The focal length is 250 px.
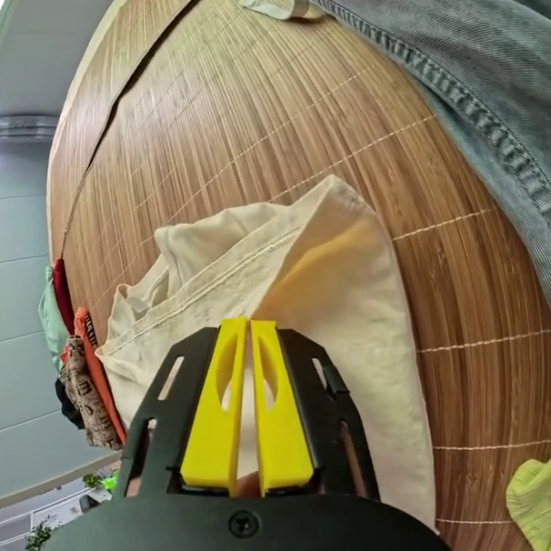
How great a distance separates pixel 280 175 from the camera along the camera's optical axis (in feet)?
0.68

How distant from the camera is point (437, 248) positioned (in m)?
0.14

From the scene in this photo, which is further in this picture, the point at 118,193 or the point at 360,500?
the point at 118,193

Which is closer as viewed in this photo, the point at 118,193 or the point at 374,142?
the point at 374,142

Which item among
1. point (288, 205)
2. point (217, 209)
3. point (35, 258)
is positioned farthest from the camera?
point (35, 258)

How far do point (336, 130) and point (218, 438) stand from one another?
20.5 centimetres

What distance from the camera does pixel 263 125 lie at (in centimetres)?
21.4

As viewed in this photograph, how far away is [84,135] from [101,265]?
1.545ft

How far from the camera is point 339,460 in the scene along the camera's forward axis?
55mm

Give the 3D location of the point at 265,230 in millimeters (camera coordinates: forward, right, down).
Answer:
(194, -7, -35)

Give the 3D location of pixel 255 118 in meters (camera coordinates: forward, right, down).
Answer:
(0.219, -0.016, -0.148)

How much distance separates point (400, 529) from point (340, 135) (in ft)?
0.70

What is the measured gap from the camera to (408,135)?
0.15 m

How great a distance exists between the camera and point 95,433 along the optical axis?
0.51m

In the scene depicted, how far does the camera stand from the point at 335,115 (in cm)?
17.7

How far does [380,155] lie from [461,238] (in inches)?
2.95

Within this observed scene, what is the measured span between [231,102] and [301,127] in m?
0.10

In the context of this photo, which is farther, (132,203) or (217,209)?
(132,203)

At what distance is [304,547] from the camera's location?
0.099ft

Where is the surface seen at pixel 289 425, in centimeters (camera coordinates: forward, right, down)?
(6.5, 0.5, 4.3)

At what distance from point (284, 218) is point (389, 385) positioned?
13.2 centimetres

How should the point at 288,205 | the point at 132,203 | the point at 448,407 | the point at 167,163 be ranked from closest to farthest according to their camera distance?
1. the point at 448,407
2. the point at 288,205
3. the point at 167,163
4. the point at 132,203

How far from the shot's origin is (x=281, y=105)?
0.663 feet
